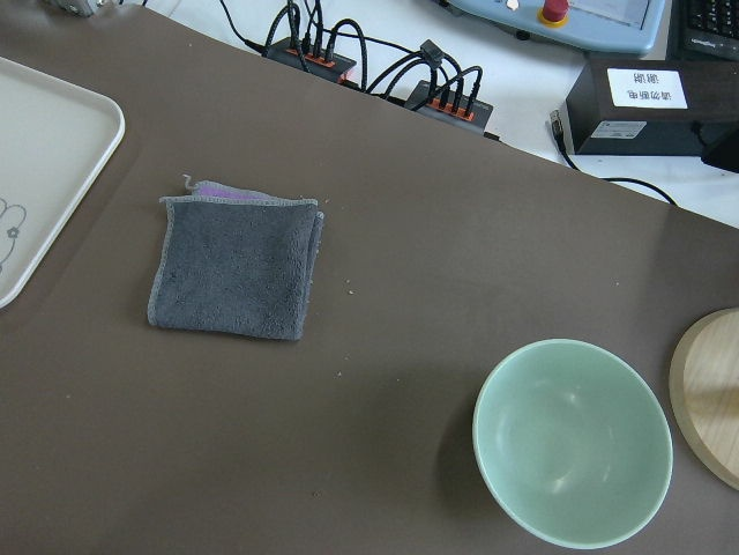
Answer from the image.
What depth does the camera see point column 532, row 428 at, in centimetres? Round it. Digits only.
40

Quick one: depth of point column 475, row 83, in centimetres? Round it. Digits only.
57

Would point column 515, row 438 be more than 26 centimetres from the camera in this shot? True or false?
true

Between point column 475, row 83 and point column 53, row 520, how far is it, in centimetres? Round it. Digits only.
54

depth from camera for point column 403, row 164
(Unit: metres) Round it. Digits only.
0.49

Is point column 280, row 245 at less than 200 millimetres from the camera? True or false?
false

